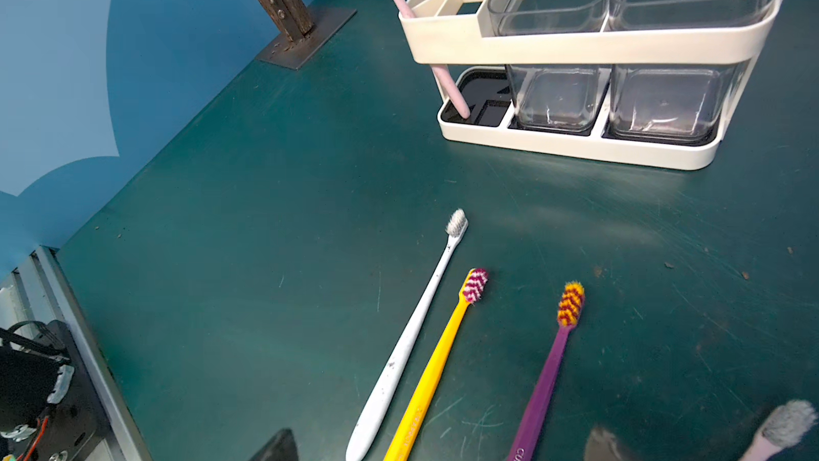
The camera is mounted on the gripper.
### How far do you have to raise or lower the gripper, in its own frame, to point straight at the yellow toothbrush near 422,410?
0.095 m down

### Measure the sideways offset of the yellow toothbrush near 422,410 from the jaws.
0.009 m left

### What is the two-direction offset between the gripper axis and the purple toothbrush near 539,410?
0.060 m right, 0.078 m down

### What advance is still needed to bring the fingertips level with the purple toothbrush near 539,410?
Approx. 0.081 m

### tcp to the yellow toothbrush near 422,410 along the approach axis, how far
Approx. 0.095 m

